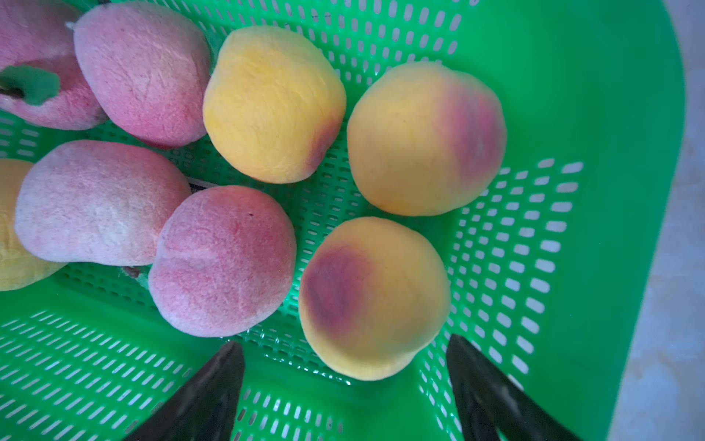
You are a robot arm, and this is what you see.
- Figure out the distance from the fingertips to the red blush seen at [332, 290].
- approx. 2.5 centimetres
